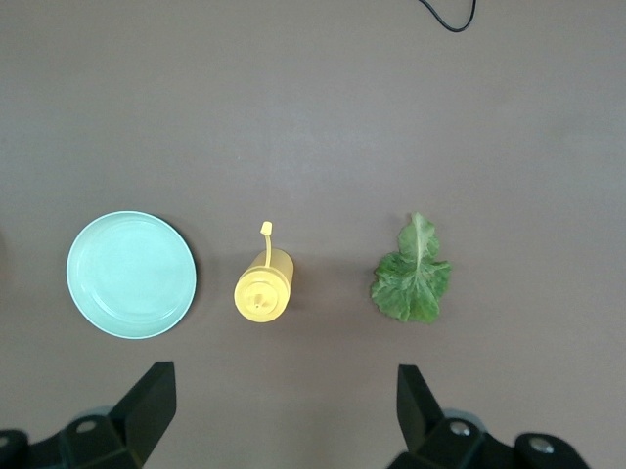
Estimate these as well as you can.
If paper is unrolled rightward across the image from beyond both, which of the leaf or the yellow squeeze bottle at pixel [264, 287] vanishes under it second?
the leaf
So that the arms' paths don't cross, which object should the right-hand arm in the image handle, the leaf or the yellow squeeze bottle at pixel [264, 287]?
the leaf
